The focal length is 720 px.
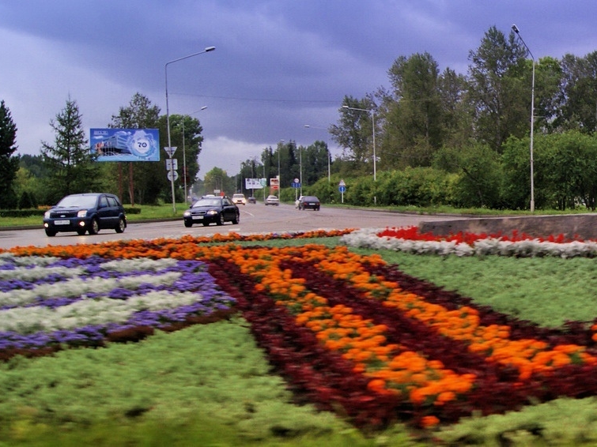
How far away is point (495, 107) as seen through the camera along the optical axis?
2617 inches

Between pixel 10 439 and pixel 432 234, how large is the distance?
971cm

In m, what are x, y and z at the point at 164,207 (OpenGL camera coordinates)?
(-13.55, 1.64, -72.96)

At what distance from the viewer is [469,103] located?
6721 centimetres

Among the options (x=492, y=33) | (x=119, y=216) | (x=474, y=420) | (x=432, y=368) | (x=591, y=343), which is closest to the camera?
(x=474, y=420)

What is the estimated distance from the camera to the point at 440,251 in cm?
1007

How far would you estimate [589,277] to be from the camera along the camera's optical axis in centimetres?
747

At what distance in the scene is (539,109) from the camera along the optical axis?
73942 mm

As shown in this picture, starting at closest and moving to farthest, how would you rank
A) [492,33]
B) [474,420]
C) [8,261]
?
[474,420] < [8,261] < [492,33]

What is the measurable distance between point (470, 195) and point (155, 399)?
45.1m

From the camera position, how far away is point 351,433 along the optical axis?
325 centimetres

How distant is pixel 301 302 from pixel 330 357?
2256 millimetres

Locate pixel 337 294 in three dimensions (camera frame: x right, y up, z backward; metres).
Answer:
(0.38, -0.70, -7.07)

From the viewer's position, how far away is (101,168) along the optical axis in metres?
67.2

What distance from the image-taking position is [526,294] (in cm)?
676

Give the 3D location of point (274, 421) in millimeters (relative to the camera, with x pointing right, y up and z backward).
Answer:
(-112, -937, -3411)

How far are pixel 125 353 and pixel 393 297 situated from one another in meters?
2.85

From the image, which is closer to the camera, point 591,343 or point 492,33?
point 591,343

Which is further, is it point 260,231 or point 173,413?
point 260,231

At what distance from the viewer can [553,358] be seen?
419 cm

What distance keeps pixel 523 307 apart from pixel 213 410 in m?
3.54

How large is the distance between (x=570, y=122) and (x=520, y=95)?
8.29 meters
